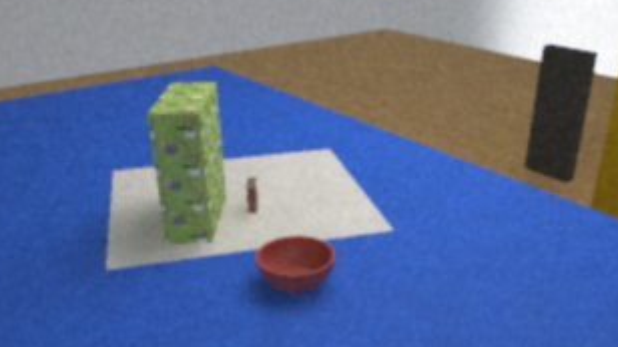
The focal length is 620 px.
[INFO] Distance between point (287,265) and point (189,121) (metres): 0.245 m
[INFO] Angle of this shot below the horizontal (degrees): 23 deg
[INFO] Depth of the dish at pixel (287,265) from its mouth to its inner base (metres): 0.039 m
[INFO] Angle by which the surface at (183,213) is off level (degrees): 90 deg
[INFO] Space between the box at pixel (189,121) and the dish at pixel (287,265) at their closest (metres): 0.116 m
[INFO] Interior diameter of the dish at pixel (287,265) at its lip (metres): 0.100 m
